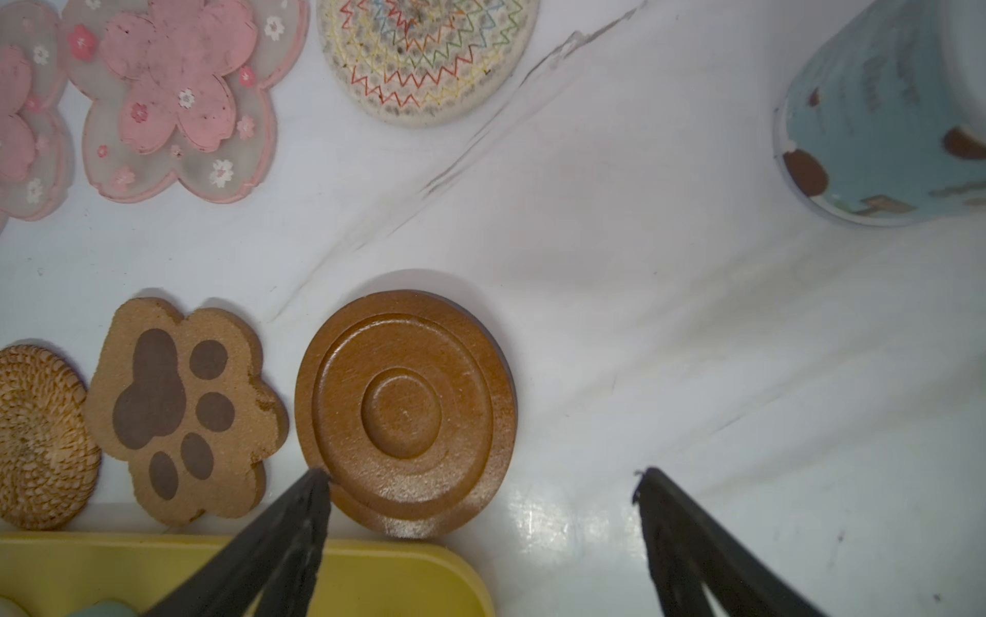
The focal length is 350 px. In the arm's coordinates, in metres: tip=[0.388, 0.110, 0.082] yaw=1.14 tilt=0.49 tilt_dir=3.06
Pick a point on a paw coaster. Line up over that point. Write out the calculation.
Paw coaster: at (183, 412)
Spot straight below the gripper: (500, 413)
Gap right in the picture ≈ -0.174 m
Gap up in the picture ≈ -0.011 m
Picture right, in the arm's axes = (cos(yaw), sin(yaw)) = (cos(1.14), sin(1.14)) = (0.418, 0.909)
Picture up, in the arm's axes = (-sin(yaw), cos(yaw)) = (-0.909, 0.418)
Move = gap right · picture right + gap up · picture up = -0.174 · (0.418, 0.909) + (-0.011) · (-0.909, 0.418) = (-0.063, -0.163) m
New position = tip + move = (0.388, 0.110) + (-0.063, -0.163) = (0.325, -0.053) m
Length of the move = √((-0.063)² + (-0.163)²) = 0.175 m
Lined up before moving (within 0.02 m)? 0.175 ≥ 0.02, so no
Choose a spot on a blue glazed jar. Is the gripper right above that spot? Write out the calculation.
Blue glazed jar: at (881, 114)
Spot straight below the gripper: (500, 413)
Gap right in the picture ≈ 0.113 m
Gap up in the picture ≈ 0.096 m
Picture right, in the arm's axes = (cos(yaw), sin(yaw)) = (cos(1.14), sin(1.14)) = (0.418, 0.909)
Picture up, in the arm's axes = (-sin(yaw), cos(yaw)) = (-0.909, 0.418)
Move = gap right · picture right + gap up · picture up = 0.113 · (0.418, 0.909) + 0.096 · (-0.909, 0.418) = (-0.040, 0.143) m
New position = tip + move = (0.388, 0.110) + (-0.040, 0.143) = (0.348, 0.253) m
Length of the move = √((-0.040)² + 0.143²) = 0.148 m
Lined up (within 0.02 m)? 0.148 ≥ 0.02, so no
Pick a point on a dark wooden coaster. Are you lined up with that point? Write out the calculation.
Dark wooden coaster: at (405, 403)
Spot straight below the gripper: (500, 413)
Gap right in the picture ≈ -0.046 m
Gap up in the picture ≈ 0.000 m
Picture right, in the arm's axes = (cos(yaw), sin(yaw)) = (cos(1.14), sin(1.14)) = (0.418, 0.909)
Picture up, in the arm's axes = (-sin(yaw), cos(yaw)) = (-0.909, 0.418)
Move = gap right · picture right + gap up · picture up = -0.046 · (0.418, 0.909) + 0.000 · (-0.909, 0.418) = (-0.019, -0.042) m
New position = tip + move = (0.388, 0.110) + (-0.019, -0.042) = (0.369, 0.068) m
Length of the move = √((-0.019)² + (-0.042)²) = 0.046 m
Lined up (within 0.02 m)? 0.046 ≥ 0.02, so no
